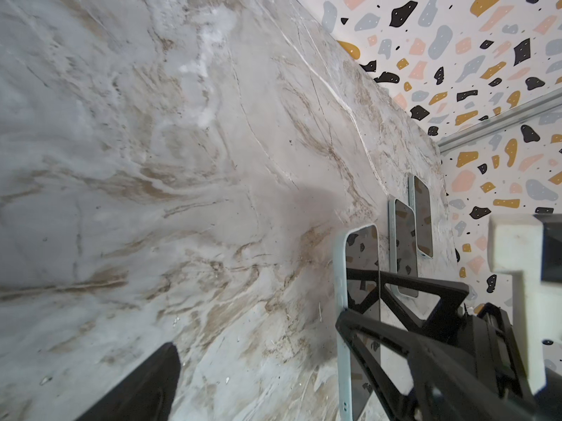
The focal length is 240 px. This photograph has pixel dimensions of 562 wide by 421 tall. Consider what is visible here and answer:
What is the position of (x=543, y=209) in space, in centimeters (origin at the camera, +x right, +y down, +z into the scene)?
(59.7, -0.3, 50.6)

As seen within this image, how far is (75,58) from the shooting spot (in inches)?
6.63

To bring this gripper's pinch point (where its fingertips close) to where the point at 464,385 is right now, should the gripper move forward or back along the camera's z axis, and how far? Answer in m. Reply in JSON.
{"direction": "back", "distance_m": 0.029}

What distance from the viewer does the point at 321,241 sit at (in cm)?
27.2

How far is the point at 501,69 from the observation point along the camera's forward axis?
0.48 metres

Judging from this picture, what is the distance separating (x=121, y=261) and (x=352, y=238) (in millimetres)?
166

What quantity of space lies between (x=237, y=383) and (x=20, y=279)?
0.482 feet

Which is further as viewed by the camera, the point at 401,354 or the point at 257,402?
the point at 257,402

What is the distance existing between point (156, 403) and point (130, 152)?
151 millimetres

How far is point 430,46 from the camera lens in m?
0.44

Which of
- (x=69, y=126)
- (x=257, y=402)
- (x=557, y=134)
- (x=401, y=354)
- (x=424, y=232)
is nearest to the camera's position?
(x=401, y=354)

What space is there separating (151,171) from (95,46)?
87 mm

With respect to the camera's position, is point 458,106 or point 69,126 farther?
point 458,106

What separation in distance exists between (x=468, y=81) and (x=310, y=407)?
0.64m

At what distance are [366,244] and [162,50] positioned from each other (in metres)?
0.23

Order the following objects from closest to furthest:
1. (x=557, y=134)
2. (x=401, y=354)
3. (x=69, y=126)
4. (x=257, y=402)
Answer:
1. (x=401, y=354)
2. (x=69, y=126)
3. (x=257, y=402)
4. (x=557, y=134)

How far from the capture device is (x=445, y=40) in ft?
1.41

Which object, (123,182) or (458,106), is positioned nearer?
(123,182)

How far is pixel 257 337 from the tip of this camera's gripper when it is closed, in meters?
0.12

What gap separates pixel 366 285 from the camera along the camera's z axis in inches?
8.03

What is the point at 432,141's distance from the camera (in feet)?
2.04

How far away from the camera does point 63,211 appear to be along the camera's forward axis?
0.15 meters

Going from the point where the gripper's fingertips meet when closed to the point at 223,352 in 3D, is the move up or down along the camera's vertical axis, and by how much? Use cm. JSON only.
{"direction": "down", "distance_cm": 4.7}

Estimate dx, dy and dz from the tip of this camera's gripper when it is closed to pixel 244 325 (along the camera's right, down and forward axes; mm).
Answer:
(-34, 35, 103)

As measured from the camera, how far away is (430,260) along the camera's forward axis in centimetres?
45.6

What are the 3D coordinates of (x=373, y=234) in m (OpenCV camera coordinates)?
(0.090, 0.023, 0.224)

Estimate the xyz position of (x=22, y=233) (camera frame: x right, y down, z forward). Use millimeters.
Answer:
(-138, 12, 134)
